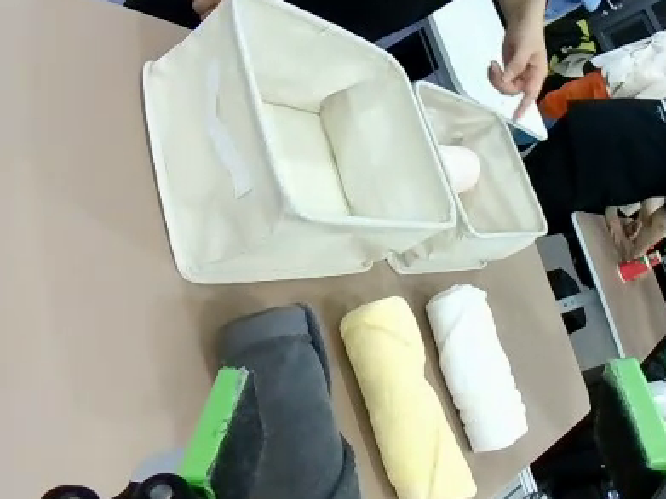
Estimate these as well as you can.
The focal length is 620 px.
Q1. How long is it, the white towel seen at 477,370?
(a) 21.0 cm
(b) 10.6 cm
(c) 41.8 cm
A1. a

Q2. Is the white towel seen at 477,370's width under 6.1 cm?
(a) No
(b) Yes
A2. a

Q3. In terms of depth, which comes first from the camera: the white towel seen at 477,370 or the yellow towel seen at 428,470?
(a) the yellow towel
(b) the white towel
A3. a

